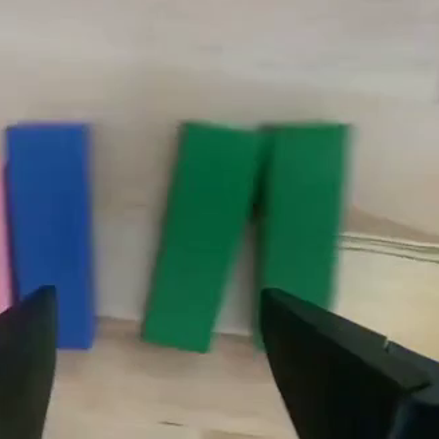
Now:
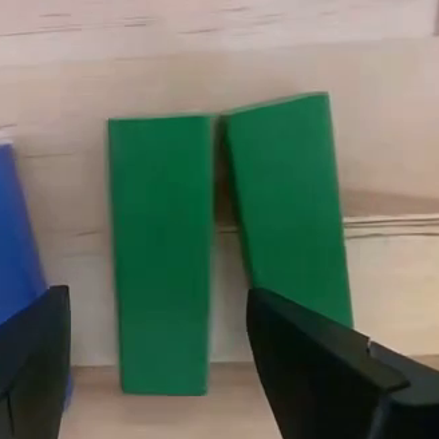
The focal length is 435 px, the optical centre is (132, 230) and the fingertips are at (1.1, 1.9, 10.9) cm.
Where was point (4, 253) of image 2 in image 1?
[71, 211]
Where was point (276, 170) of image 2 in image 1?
[299, 183]
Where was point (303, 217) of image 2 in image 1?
[311, 224]
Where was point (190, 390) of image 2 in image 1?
[197, 347]
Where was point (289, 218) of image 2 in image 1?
[301, 223]
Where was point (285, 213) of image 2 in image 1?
[299, 219]
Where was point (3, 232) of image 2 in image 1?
[74, 193]
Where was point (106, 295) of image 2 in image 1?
[143, 260]
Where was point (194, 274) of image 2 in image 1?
[220, 254]
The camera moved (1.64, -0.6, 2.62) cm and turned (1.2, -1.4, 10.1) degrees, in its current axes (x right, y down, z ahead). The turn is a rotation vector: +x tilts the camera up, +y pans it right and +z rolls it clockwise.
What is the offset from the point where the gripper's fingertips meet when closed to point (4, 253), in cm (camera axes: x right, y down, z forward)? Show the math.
Same point in image 1: (71, 211)
Lens distortion: small
Without the rotation = (71, 211) rotated by (-1.2, 1.4, -10.1) degrees = (80, 230)
Shift in x = 80 - 4 = 76 px
Pixels from centre = 80 - 132 = -52 px
Depth = (focal length · move right - pixels from centre · move ahead) / shift = (435 · 1.64 - (-52) · 2.62) / 76 = (713.4 - (-136.24)) / 76 = 849.64 / 76 = 11.2 cm
Right of the camera = (x - centre x) · depth / focal length = (4 - 132) · 11.2 / 435 = -3.3 cm
Down from the camera = (y - centre y) · depth / focal length = (253 - 230) · 11.2 / 435 = 0.6 cm
Offset = (right, down, depth) - fingertips = (-3.3, 0.6, 11.2) - (1.1, 1.9, 10.9) = (-4.4, -1.3, 0.3) cm
Between the fingers? maybe
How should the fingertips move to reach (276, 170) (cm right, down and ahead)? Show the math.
Same point in image 1: (299, 183)
Lens distortion: small
Without the rotation = (299, 183) rotated by (-1.2, 1.4, -10.1) degrees = (301, 162)
Shift in x = 301 - 276 = 25 px
Pixels from centre = 301 - 132 = 169 px
Depth = (focal length · move right - pixels from centre · move ahead) / shift = (435 · 1.64 - 169 · 2.62) / 25 = (713.4 - 442.78) / 25 = 270.62 / 25 = 10.8 cm
Right of the camera = (x - centre x) · depth / focal length = (276 - 132) · 10.8 / 435 = 3.6 cm
Down from the camera = (y - centre y) · depth / focal length = (170 - 230) · 10.8 / 435 = -1.5 cm
Offset = (right, down, depth) - fingertips = (3.6, -1.5, 10.8) - (1.1, 1.9, 10.9) = (2.5, -3.4, -0.1) cm
Between the fingers? no
